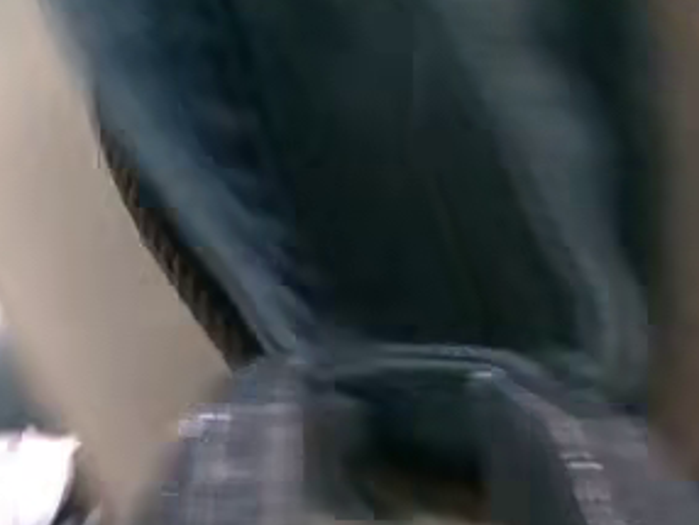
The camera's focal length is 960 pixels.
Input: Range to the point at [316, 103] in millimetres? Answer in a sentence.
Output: From the lens, the point at [316, 103] is about 147 mm away.
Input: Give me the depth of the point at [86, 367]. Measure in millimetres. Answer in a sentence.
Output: From the lens, the point at [86, 367] is about 183 mm away.
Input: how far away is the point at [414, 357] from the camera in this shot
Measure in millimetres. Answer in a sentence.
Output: The depth of the point at [414, 357] is 106 mm.
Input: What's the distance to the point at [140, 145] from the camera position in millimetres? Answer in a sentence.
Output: Seen from the camera, the point at [140, 145] lies at a depth of 132 mm.
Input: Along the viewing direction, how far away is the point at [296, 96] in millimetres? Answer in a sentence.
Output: The estimated depth of the point at [296, 96] from the camera is 149 mm.
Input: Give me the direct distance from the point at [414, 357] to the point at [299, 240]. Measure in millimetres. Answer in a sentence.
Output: distance from the point at [414, 357] to the point at [299, 240] is roughly 37 mm
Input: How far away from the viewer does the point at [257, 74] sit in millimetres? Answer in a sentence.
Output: The point at [257, 74] appears at a camera distance of 150 mm.
